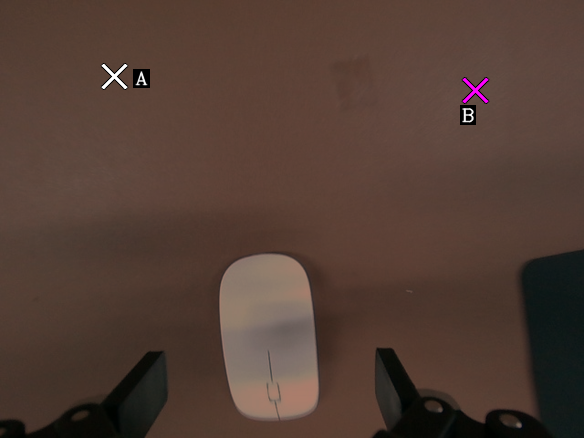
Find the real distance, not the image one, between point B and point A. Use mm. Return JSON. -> {"result_mm": 218}
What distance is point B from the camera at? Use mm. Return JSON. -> {"result_mm": 211}
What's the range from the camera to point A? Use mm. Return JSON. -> {"result_mm": 213}
